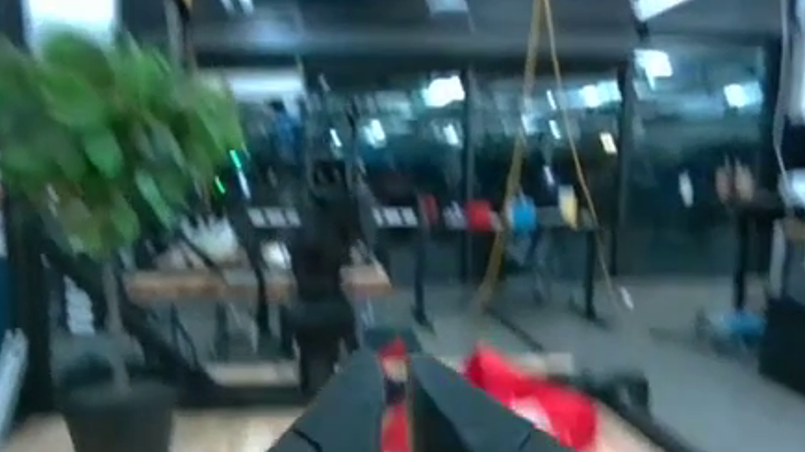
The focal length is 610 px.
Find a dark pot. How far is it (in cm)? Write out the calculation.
Position in the image: (119, 421)
Edges: (71, 438), (171, 431)
Size in pixels = sqrt((171 - 71)^2 + (438 - 431)^2) = 100 px
True size: about 9.0 cm
Depth = focal length * true size / size in pixels = 610 * 9.0 / 100 = 54.9 cm
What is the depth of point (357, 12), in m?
4.79
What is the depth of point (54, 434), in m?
0.71
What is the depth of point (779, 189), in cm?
363.4
